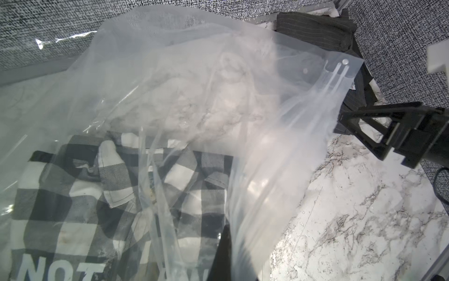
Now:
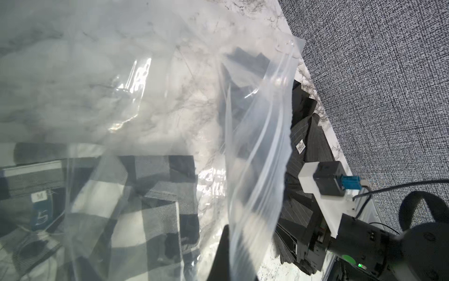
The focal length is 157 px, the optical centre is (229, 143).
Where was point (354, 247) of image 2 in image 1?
moved
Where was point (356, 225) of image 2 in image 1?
moved
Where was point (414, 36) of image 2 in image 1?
out of view
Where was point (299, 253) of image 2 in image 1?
moved
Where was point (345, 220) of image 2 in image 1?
moved
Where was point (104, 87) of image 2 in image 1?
[196, 103]
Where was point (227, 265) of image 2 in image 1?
on the gripper
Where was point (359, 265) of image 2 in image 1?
moved
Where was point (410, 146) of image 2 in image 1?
out of view
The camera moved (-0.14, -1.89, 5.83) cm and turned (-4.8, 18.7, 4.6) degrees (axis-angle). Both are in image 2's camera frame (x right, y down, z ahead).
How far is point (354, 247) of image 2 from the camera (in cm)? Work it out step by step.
Match in image 1: it moved, so can't triangulate
Depth by eye ≈ 18.9 cm
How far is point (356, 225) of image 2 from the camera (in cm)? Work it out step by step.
Match in image 1: it moved, so can't triangulate
Depth by eye ≈ 19.7 cm
